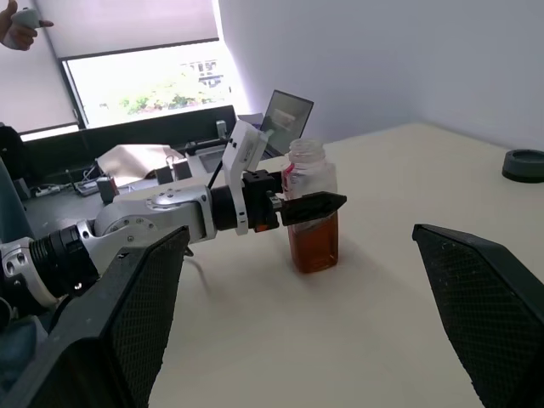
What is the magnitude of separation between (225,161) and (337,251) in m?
0.172

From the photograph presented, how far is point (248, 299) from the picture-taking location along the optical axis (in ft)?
1.204

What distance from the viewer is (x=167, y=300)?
83 millimetres

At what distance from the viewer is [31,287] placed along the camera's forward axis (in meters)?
0.289

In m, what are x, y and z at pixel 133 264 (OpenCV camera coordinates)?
(-0.029, 0.013, 0.072)

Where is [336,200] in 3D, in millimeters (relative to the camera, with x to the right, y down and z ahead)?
(76, -4, 361)

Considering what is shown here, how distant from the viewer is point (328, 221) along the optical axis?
1.233 ft

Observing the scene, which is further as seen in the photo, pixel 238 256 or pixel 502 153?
pixel 502 153

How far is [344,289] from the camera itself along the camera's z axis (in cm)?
36.7

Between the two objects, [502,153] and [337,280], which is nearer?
[337,280]

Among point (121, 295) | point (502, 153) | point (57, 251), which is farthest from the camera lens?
point (502, 153)

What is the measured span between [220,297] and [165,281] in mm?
306

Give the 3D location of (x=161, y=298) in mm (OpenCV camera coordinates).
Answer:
(-25, 23, 79)

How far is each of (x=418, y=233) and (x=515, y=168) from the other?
1.894ft

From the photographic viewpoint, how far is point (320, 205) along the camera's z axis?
357 millimetres

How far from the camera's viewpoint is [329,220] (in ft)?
1.232

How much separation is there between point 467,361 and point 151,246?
80mm

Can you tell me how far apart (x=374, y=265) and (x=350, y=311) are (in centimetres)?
7.8

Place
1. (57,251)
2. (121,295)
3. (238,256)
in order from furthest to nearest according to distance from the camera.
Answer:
(238,256)
(57,251)
(121,295)

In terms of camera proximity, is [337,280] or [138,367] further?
[337,280]

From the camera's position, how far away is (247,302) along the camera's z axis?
363 millimetres

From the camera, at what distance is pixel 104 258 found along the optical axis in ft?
0.984

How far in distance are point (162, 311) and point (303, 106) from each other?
102.0cm
